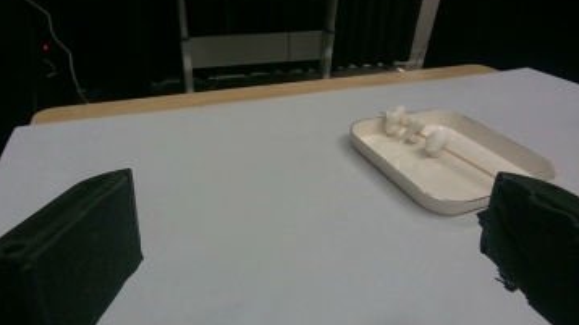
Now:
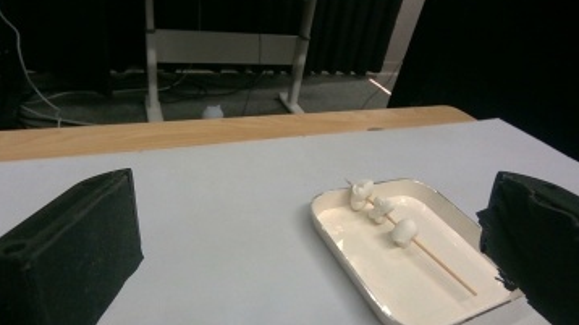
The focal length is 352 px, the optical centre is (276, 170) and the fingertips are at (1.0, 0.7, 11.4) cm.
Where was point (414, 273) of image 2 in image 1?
[447, 173]
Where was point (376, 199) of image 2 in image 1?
[408, 121]
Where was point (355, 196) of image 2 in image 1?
[389, 121]
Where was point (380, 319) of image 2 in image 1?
[422, 204]
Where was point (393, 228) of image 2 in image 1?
[425, 142]
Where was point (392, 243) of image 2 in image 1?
[426, 155]
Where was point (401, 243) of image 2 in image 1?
[434, 152]
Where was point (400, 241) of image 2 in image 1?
[432, 150]
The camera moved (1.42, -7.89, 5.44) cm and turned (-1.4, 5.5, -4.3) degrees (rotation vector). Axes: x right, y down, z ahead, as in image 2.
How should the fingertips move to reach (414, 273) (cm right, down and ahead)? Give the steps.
In image 1: (447, 173)
Lens distortion: small
Without the rotation = (447, 173) rotated by (1.4, -5.5, 4.3) degrees = (407, 176)
Parallax in y = 176 - 273 = -97 px
Pixels from centre = 176 - 170 = 6 px
Depth = (focal length × move down - pixels from centre × move ahead) / parallax = (352 × (-7.89) - 6 × 5.44) / (-97) = (-2777.28 - 32.64) / (-97) = -2809.92 / (-97) = 29.0 cm
Right of the camera = (x - centre x) × depth / focal length = (414 - 276) × 29.0 / 352 = 11.4 cm
Down from the camera = (y - centre y) × depth / focal length = (273 - 170) × 29.0 / 352 = 8.5 cm
From the fingertips = (right, down, depth) - fingertips = (11.4, 8.5, 29.0) - (1.0, 0.7, 11.4) = (10.4, 7.8, 17.6) cm
Is that point where the fingertips would close? no
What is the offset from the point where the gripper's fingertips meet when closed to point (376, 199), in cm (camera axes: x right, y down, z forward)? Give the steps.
In image 1: (408, 121)
Lens distortion: small
Without the rotation = (408, 121) rotated by (1.4, -5.5, 4.3) degrees = (375, 122)
Parallax in y = 122 - 199 = -77 px
Pixels from centre = 122 - 170 = -48 px
Depth = (focal length × move down - pixels from centre × move ahead) / parallax = (352 × (-7.89) - (-48) × 5.44) / (-77) = (-2777.28 - (-261.12)) / (-77) = -2516.16 / (-77) = 32.7 cm
Right of the camera = (x - centre x) × depth / focal length = (376 - 276) × 32.7 / 352 = 9.3 cm
Down from the camera = (y - centre y) × depth / focal length = (199 - 170) × 32.7 / 352 = 2.7 cm
From the fingertips = (right, down, depth) - fingertips = (9.3, 2.7, 32.7) - (1.0, 0.7, 11.4) = (8.3, 2.0, 21.3) cm
Is that point where the fingertips would close? no
